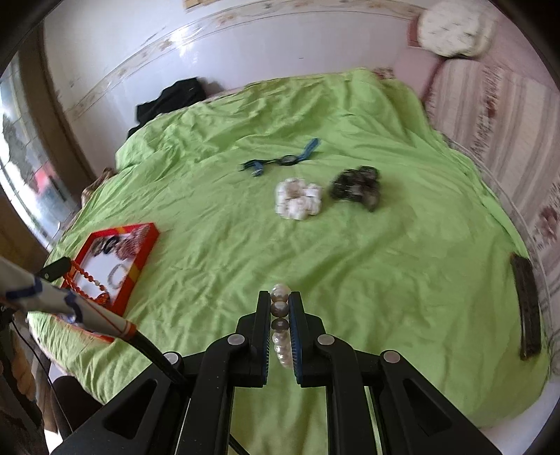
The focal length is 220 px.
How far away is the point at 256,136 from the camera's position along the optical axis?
1.845 feet

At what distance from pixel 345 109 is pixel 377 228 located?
1.213 feet

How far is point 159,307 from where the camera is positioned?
287 mm

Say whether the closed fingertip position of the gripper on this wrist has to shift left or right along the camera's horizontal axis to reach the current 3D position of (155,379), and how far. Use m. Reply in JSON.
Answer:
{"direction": "left", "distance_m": 0.038}

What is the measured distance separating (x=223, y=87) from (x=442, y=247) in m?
0.957

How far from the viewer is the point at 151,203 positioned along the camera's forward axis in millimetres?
518

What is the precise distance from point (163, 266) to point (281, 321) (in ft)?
1.034

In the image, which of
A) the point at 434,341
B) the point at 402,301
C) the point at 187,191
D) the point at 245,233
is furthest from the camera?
the point at 187,191

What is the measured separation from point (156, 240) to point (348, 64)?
92.3cm

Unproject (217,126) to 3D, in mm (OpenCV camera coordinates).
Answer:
(-180, -355, 576)

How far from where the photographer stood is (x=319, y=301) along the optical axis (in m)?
0.254

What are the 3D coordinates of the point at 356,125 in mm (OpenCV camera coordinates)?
(198, -288, 451)

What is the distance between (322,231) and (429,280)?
182mm

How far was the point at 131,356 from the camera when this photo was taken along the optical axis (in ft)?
0.758

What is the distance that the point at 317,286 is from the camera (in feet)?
0.881

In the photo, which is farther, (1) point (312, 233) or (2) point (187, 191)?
(2) point (187, 191)

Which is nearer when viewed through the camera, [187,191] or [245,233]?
[245,233]

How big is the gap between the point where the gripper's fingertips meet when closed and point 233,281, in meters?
0.187

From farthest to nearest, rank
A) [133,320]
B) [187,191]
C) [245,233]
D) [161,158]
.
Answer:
[161,158] → [187,191] → [245,233] → [133,320]

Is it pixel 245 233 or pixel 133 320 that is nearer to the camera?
pixel 133 320

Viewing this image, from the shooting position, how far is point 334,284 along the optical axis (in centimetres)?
26.6

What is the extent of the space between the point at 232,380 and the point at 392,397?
52 millimetres

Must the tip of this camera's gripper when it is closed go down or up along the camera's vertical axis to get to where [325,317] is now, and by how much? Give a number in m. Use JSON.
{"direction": "down", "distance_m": 0.053}

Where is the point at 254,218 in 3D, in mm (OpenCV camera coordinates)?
(-40, -43, 391)

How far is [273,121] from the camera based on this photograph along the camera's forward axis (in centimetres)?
55.1

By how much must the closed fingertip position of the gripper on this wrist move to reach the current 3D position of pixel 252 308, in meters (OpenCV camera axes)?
(-0.032, 0.049, 0.137)

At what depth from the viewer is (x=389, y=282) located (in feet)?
0.807
